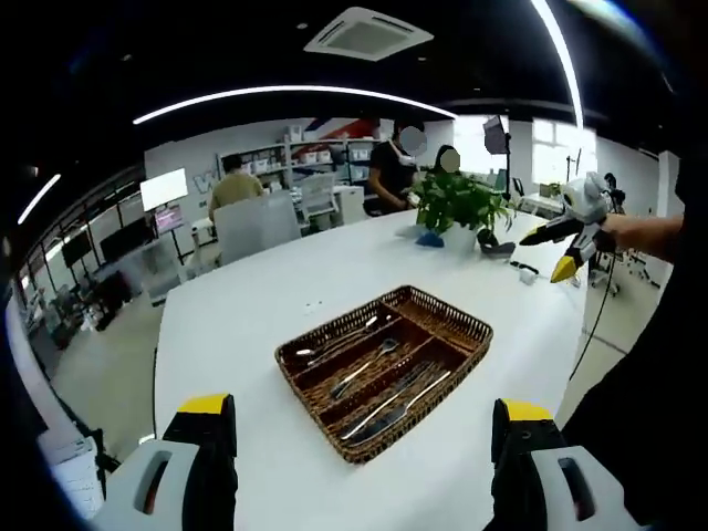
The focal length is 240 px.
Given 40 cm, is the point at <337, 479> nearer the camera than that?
yes

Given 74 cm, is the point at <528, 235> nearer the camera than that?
yes

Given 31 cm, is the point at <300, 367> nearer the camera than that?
no

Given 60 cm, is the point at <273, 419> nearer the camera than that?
yes

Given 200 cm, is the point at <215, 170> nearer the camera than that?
no

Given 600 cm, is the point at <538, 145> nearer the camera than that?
yes

